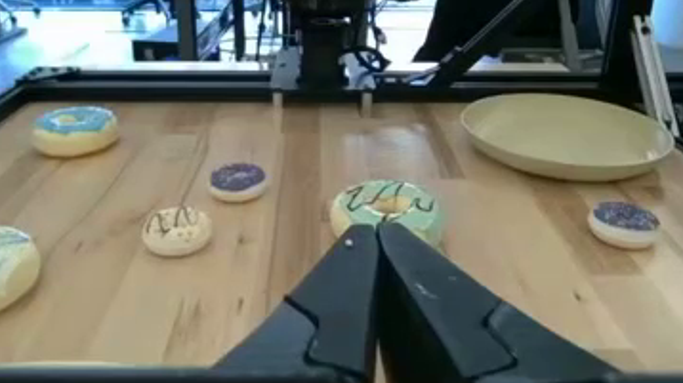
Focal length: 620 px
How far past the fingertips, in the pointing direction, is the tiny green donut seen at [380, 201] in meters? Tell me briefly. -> Roughly 0.32 m ahead of the tips.
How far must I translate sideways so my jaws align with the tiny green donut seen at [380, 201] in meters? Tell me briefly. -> Around 0.03 m to the right.
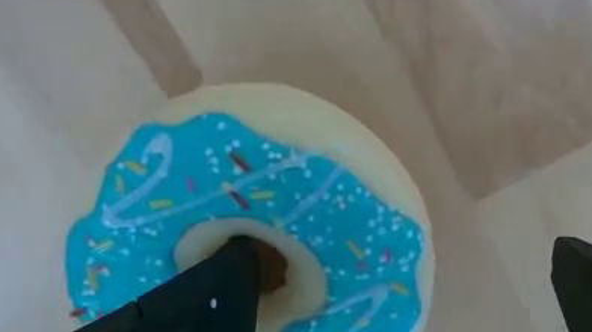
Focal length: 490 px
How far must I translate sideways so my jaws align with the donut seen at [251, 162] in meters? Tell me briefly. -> Around 0.03 m to the left.
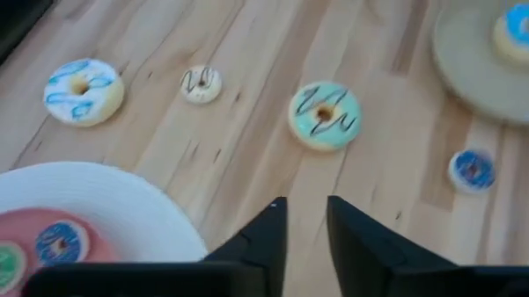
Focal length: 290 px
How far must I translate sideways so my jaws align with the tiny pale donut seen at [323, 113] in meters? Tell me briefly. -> Around 0.03 m to the right.
